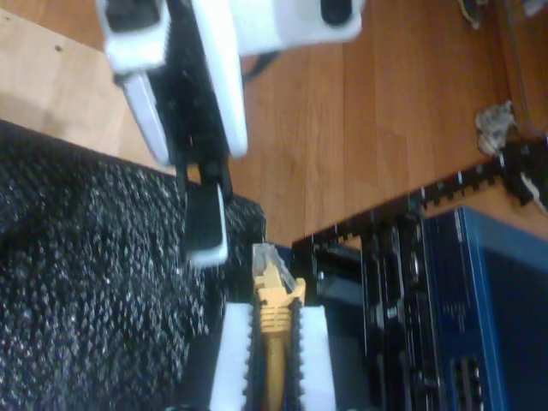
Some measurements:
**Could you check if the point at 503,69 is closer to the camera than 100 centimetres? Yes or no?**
No

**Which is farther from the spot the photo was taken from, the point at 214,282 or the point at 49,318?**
The point at 214,282

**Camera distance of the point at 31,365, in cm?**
43 centimetres

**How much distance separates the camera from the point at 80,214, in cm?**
49 centimetres

